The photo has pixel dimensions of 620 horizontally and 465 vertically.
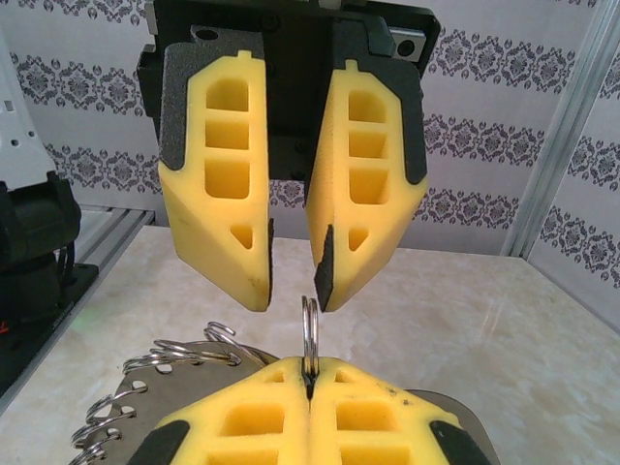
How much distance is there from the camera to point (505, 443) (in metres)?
0.339

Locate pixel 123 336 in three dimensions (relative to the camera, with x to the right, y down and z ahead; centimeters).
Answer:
(-19.3, 10.3, 39.2)

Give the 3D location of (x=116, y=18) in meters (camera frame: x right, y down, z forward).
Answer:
(-0.290, -0.327, 0.565)

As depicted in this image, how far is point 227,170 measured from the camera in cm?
9.3

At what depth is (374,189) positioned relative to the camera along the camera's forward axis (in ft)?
0.339

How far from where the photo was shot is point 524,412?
0.376 m

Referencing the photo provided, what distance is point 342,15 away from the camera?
12.0cm

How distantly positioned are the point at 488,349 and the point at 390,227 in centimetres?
43.8

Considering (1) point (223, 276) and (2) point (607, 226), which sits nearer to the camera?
(1) point (223, 276)

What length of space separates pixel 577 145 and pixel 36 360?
2.822 ft

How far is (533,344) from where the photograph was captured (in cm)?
48.2

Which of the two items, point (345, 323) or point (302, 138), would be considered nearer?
point (302, 138)

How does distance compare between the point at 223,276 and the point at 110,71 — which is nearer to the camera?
the point at 223,276

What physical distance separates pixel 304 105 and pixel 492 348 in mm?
437

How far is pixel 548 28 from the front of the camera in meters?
0.631

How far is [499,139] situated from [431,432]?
29.83 inches

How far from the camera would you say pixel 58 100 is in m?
0.604

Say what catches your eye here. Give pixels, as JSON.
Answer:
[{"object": "thin keyring", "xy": [310, 335]}]
